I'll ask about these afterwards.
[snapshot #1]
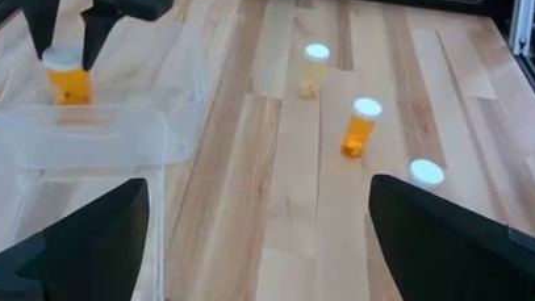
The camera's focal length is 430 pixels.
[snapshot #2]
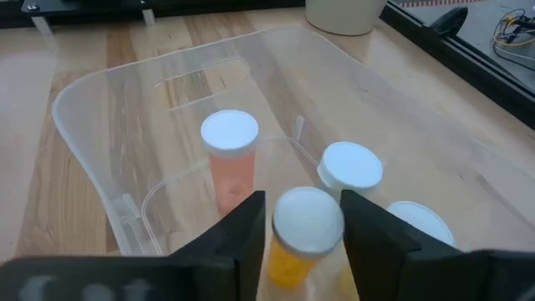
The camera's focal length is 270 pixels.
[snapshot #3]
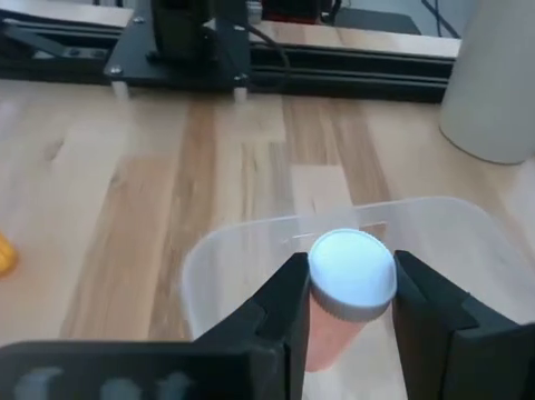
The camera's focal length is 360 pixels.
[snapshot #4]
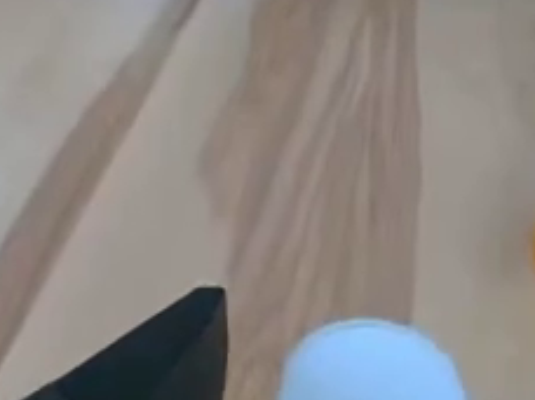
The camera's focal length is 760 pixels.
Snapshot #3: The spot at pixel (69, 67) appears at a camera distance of 13.2 inches.
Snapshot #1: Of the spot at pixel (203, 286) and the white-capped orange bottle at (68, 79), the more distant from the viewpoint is the white-capped orange bottle at (68, 79).
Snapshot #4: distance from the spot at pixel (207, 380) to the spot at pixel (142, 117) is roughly 5.8 inches
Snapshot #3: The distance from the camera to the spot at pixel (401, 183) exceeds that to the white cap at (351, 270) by 7.5 inches.
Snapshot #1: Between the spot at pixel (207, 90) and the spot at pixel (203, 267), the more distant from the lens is the spot at pixel (207, 90).
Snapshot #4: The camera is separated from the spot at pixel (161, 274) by 7.6 inches.
